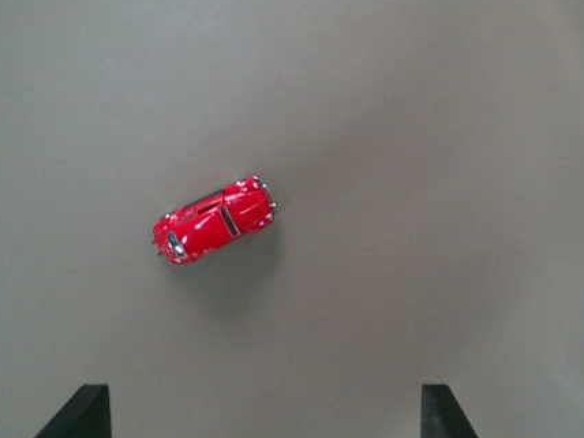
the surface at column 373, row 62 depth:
47.3 cm
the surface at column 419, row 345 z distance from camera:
54.5 cm
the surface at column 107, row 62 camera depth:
44.9 cm
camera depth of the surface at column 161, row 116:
46.4 cm
